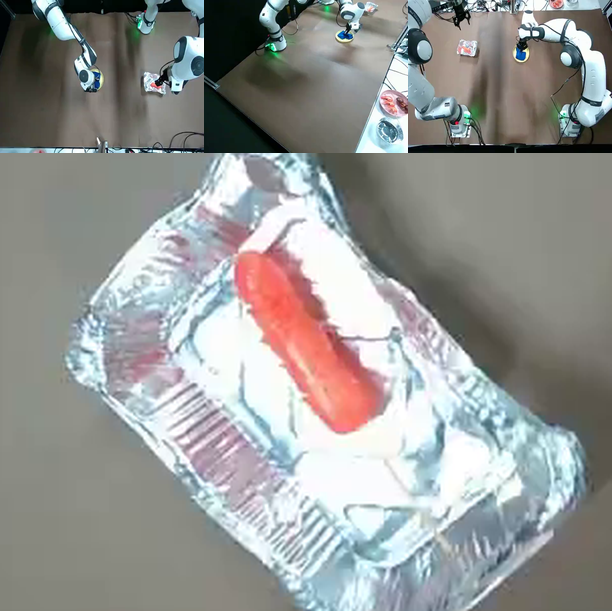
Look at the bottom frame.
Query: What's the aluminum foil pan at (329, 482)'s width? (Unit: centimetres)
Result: 14.3 cm.
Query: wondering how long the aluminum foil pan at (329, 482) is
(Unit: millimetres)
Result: 223 mm.
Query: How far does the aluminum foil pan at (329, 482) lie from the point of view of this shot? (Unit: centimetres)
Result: 41.1 cm.
